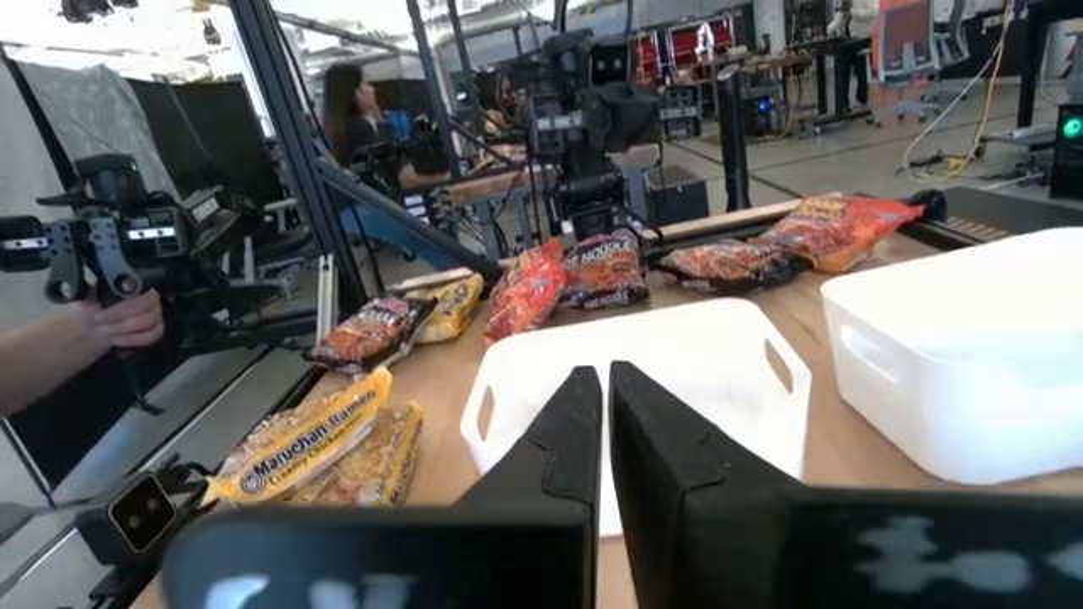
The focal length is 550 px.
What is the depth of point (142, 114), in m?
3.328
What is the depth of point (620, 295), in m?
0.627
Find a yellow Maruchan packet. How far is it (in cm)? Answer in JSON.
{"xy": [288, 454], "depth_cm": 36.6}
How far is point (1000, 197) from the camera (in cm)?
289.2
